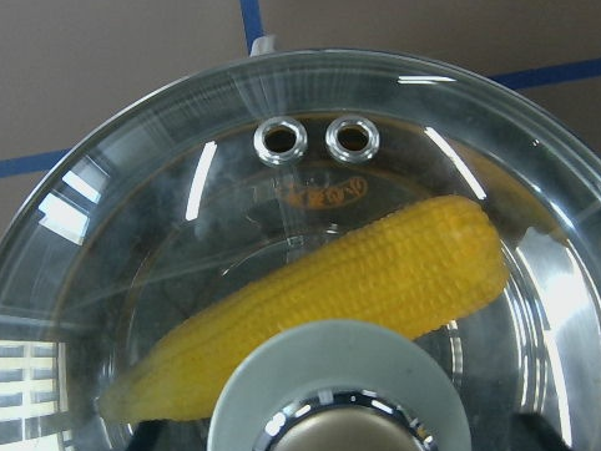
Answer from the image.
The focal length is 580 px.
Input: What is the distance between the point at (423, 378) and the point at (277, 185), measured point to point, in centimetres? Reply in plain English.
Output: Straight-line distance, the point at (423, 378) to the point at (277, 185): 11.6 cm.
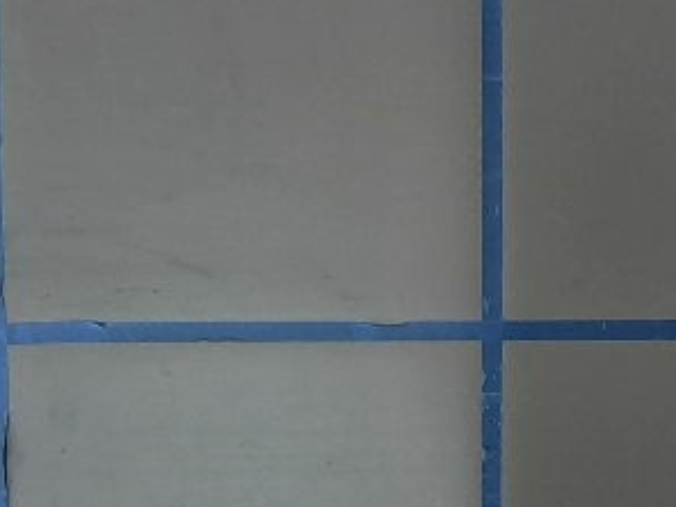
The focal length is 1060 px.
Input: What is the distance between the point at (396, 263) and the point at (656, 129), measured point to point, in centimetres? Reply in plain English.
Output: Straight-line distance, the point at (396, 263) to the point at (656, 129): 14.0 cm.
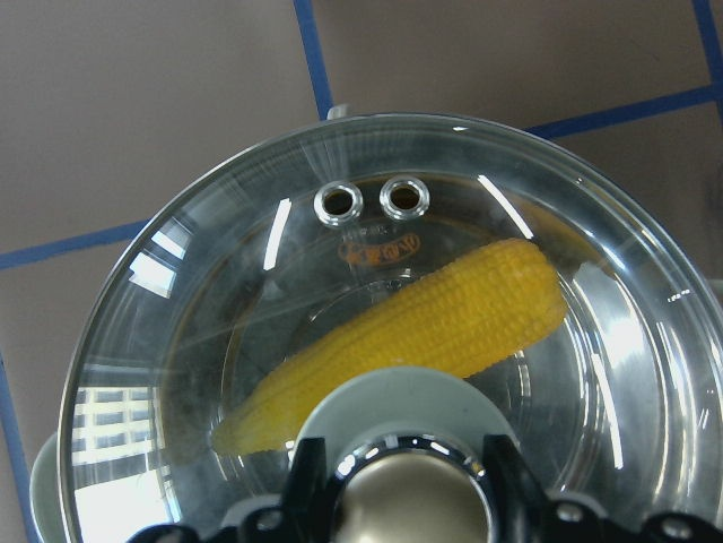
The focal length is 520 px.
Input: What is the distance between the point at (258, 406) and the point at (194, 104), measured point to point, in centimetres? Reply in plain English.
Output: Straight-line distance, the point at (258, 406) to the point at (194, 104): 19.7 cm.
